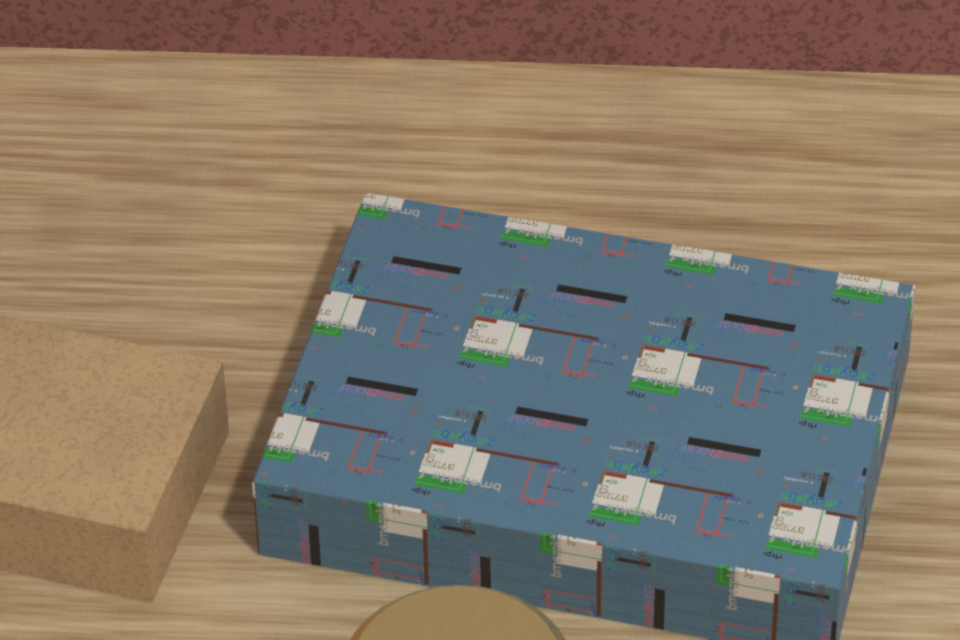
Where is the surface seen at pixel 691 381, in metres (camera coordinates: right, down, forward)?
(0.075, 0.022, 1.431)

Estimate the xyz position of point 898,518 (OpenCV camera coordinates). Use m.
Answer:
(0.150, 0.071, 1.439)

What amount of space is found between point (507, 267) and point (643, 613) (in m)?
0.149

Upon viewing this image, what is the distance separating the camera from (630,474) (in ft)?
4.596

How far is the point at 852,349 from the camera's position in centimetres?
144.1

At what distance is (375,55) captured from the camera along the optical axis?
176.4 cm

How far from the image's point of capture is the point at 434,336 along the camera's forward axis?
4.751 ft

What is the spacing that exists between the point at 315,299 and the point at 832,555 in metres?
0.249

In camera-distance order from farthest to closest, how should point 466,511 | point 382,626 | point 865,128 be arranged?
point 865,128, point 466,511, point 382,626

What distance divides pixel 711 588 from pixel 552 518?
0.060 metres

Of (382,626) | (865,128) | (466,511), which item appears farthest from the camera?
(865,128)

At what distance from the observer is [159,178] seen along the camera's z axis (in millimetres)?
1565

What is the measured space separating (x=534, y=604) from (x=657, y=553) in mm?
58

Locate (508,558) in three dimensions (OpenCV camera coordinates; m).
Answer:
(0.010, 0.083, 1.397)

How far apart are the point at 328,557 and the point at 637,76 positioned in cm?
28.1

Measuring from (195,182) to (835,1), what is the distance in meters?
0.320

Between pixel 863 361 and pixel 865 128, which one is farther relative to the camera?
pixel 865 128

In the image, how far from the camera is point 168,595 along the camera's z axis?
141.8cm

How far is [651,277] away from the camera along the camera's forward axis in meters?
1.467

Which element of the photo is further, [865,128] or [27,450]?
[865,128]

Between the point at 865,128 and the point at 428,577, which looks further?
the point at 865,128

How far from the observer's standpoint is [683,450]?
4.621 ft

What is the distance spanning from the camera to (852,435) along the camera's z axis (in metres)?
1.412
